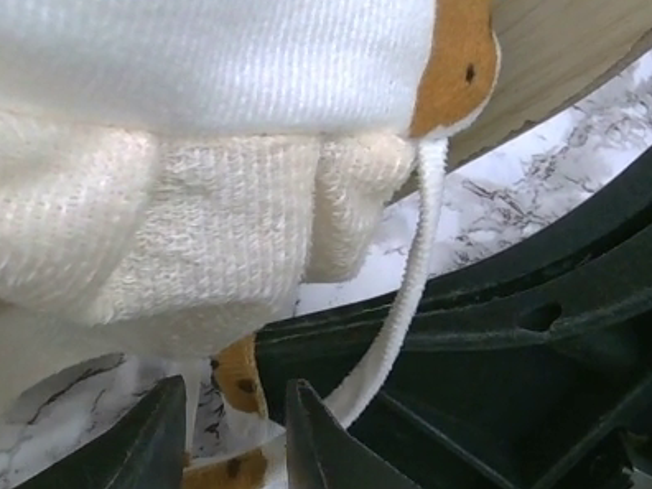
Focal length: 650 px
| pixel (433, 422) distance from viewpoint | 15.5 centimeters |
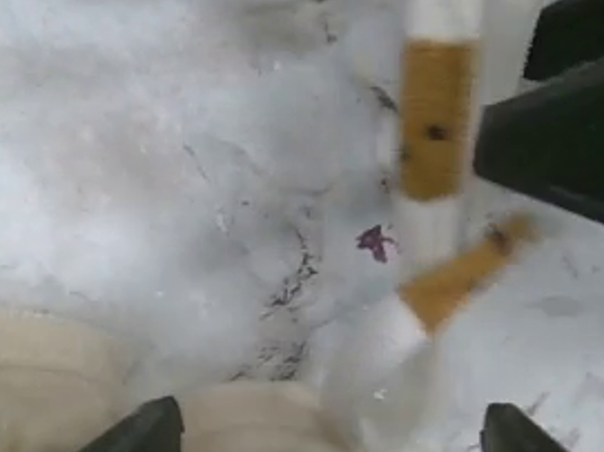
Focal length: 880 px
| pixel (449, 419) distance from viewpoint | 21.7 centimeters |
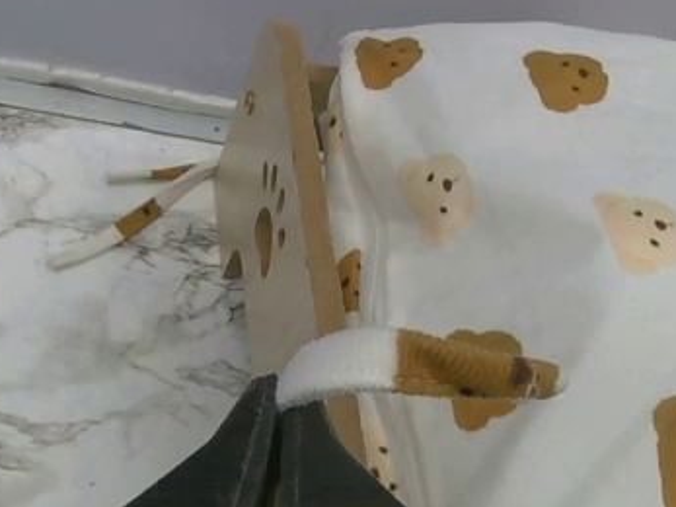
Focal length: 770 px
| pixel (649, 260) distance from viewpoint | 27.7 centimeters |
